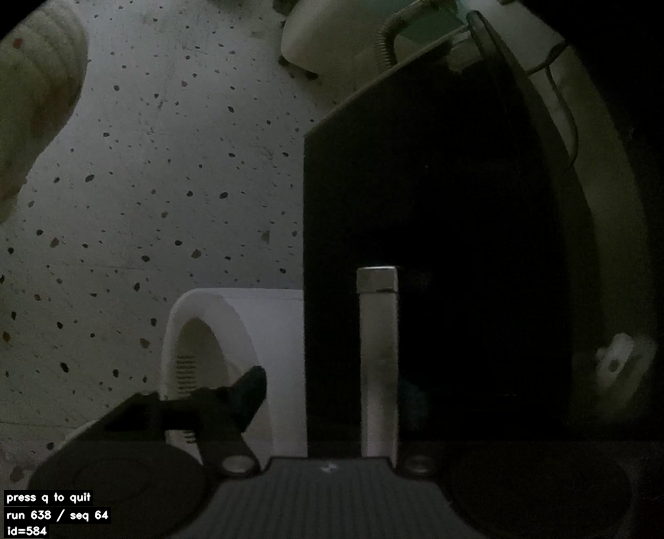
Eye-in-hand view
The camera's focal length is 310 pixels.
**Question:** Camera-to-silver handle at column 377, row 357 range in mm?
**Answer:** In this image, the depth of the silver handle at column 377, row 357 is roughly 139 millimeters.

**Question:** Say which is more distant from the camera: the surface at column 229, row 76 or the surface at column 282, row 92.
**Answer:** Of the pair the surface at column 229, row 76 and the surface at column 282, row 92, the one farther out is the surface at column 282, row 92.

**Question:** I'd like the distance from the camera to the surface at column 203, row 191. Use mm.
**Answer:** The camera depth at the surface at column 203, row 191 is 591 millimeters.

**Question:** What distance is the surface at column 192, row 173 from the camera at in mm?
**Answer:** The surface at column 192, row 173 sits 575 millimeters from the camera.

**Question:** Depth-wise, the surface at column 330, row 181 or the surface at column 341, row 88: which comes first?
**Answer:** Of the surface at column 330, row 181 and the surface at column 341, row 88, nearest the camera position is the surface at column 330, row 181.

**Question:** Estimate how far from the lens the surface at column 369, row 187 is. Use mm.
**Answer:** The camera depth at the surface at column 369, row 187 is 184 millimeters.

